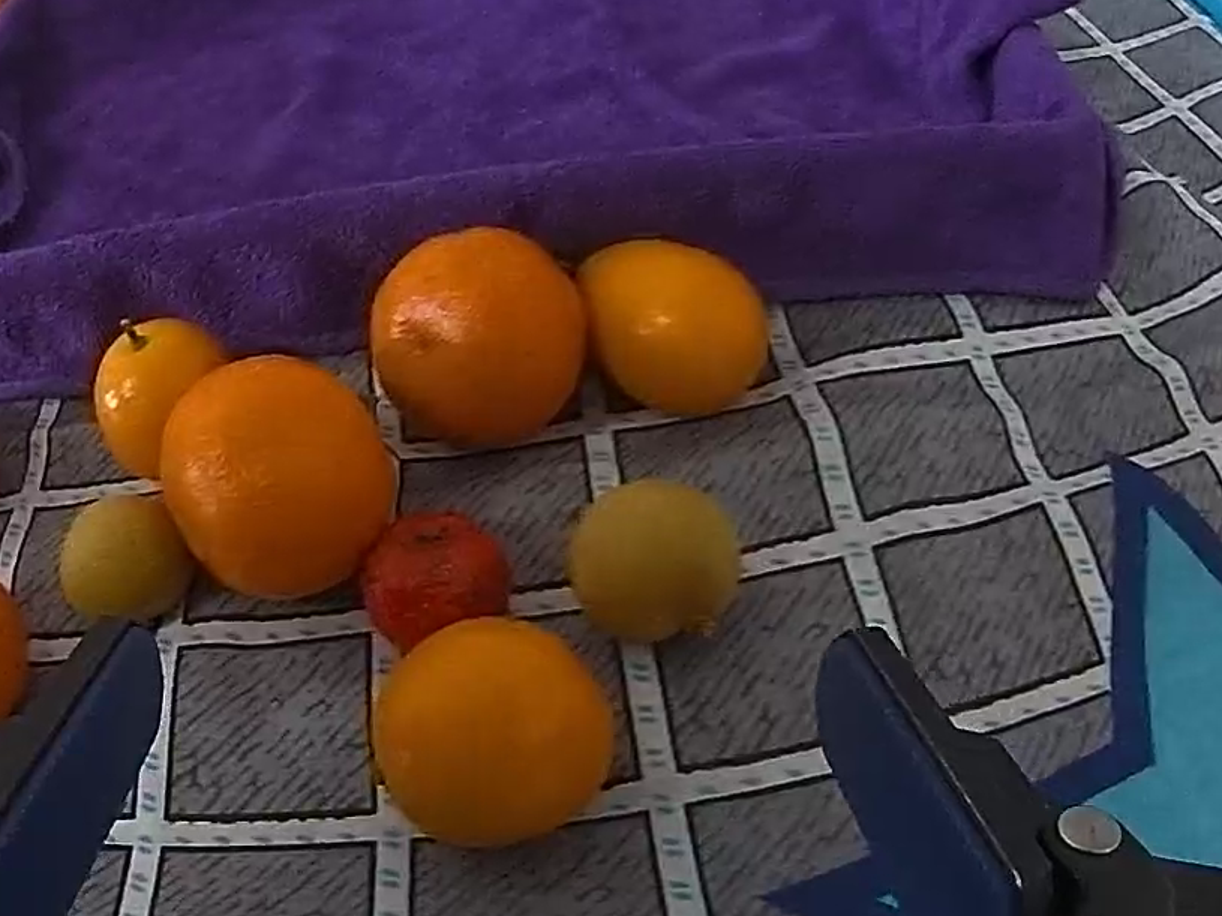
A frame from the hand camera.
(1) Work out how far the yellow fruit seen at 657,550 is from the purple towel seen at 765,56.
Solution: 17.7 cm
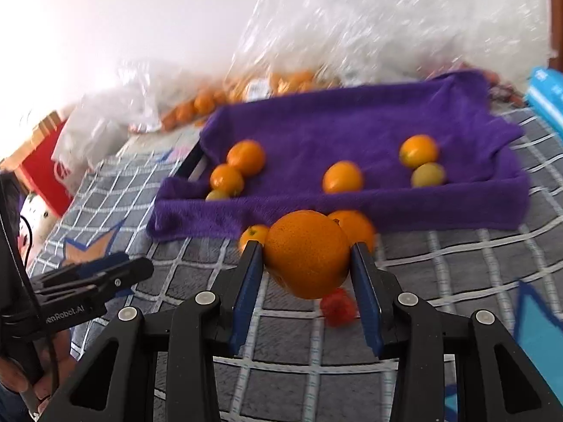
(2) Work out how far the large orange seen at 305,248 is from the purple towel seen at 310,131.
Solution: 23.9 cm
